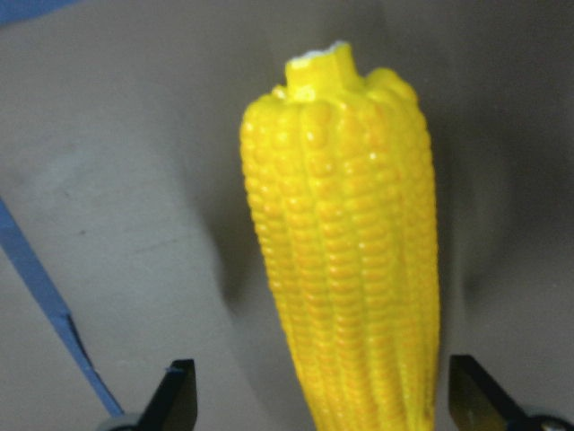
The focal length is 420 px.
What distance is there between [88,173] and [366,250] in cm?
9.6

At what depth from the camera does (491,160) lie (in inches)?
5.63

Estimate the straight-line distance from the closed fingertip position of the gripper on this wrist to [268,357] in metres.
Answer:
0.024

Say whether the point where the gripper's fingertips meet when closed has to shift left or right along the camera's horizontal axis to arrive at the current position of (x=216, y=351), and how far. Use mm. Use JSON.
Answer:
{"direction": "left", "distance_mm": 42}

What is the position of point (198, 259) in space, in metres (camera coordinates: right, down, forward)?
(-0.033, 0.016, 0.154)

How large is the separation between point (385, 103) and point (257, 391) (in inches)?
5.33

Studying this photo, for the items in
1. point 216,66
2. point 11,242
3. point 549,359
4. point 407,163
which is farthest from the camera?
point 549,359

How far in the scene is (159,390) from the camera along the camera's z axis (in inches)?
4.88

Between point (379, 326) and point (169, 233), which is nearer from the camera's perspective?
point (379, 326)

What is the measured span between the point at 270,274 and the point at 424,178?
51 mm

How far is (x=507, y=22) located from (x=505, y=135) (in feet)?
0.115

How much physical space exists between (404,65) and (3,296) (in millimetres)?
166

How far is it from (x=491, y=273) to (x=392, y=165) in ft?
0.286

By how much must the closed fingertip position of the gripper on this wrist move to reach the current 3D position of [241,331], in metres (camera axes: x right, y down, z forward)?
(-0.031, -0.012, 0.007)

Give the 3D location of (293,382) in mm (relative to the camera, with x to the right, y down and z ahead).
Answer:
(2, 71, 179)

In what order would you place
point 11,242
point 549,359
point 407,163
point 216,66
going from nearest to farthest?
point 407,163 < point 216,66 < point 11,242 < point 549,359

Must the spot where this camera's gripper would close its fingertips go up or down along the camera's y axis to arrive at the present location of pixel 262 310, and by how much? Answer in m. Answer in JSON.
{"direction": "up", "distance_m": 0.021}

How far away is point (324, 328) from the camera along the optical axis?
0.116m

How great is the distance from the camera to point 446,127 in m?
0.138

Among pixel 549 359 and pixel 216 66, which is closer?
pixel 216 66

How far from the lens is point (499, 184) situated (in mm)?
147

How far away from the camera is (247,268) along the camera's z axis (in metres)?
0.156

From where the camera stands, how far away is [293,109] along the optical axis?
0.099m

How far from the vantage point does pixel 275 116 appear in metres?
0.102

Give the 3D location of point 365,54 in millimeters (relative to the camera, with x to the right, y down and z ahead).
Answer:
(24, -50, 128)

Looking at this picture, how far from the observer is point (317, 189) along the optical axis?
0.327ft
